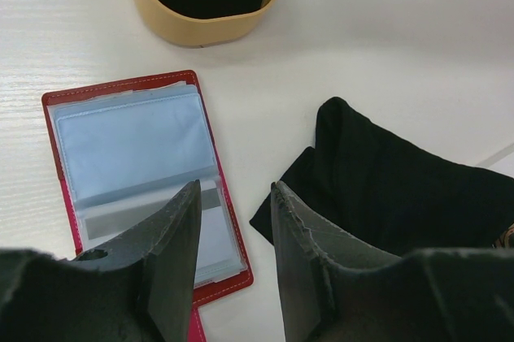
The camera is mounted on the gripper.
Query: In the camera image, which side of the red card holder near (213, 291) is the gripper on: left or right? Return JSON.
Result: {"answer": "right"}
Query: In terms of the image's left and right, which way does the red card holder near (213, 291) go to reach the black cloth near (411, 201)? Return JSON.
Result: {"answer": "right"}
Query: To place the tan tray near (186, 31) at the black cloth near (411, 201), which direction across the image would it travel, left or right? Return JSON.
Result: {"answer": "right"}
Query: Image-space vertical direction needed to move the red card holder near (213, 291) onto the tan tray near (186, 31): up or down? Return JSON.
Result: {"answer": "up"}
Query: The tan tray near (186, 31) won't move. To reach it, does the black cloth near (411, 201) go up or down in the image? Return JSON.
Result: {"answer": "up"}
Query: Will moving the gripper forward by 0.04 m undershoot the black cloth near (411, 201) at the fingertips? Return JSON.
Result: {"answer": true}
